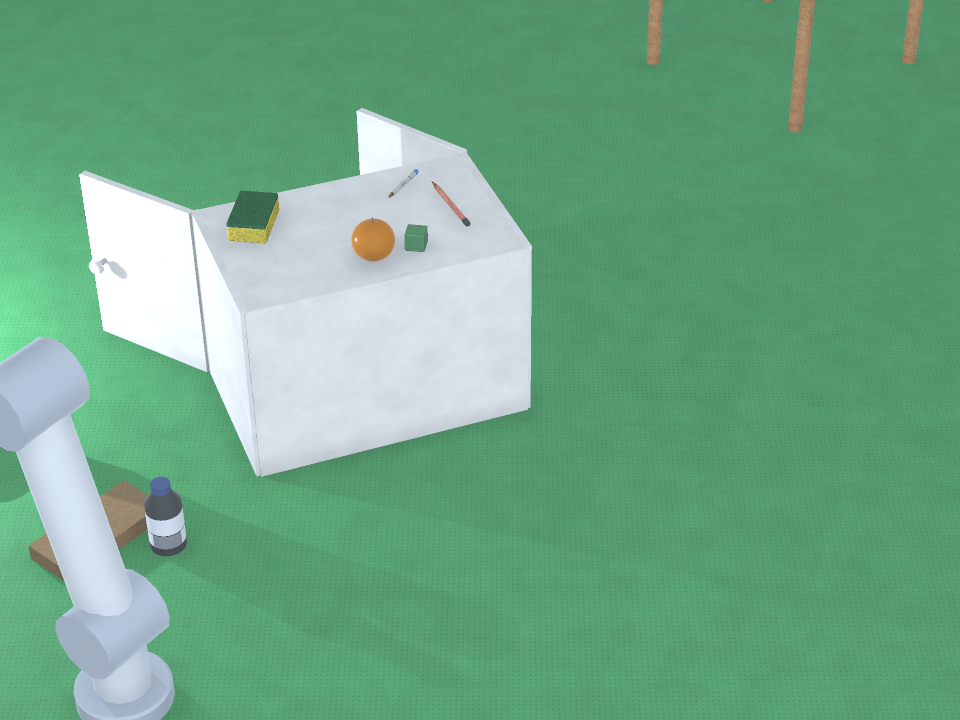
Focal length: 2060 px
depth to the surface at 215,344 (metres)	3.40
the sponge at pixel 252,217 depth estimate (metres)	3.25
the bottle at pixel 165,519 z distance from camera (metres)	3.12
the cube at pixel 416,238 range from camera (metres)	3.21
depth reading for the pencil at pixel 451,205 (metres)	3.32
